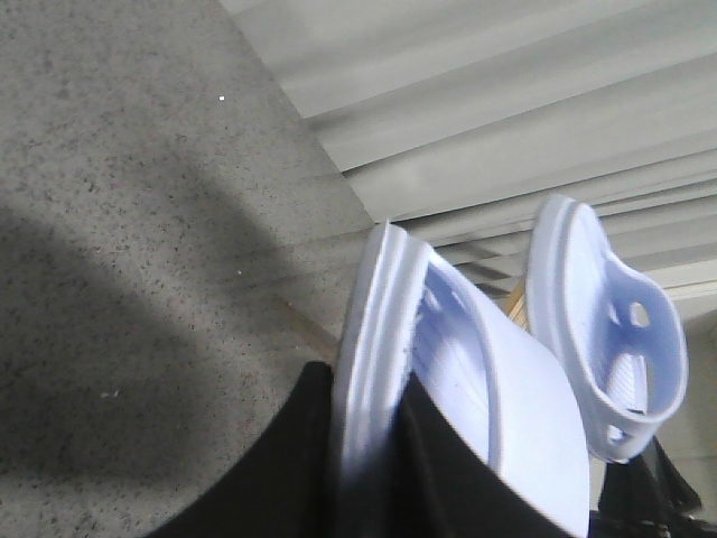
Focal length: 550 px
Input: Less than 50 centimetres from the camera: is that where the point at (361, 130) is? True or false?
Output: false
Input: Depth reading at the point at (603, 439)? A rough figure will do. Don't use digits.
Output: twenty-nine centimetres
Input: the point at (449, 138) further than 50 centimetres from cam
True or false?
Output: true
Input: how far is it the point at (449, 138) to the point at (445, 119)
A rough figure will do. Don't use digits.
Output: nine centimetres
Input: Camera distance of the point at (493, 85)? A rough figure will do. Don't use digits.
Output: sixty-seven centimetres
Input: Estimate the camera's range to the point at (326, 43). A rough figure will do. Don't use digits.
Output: fifty-eight centimetres
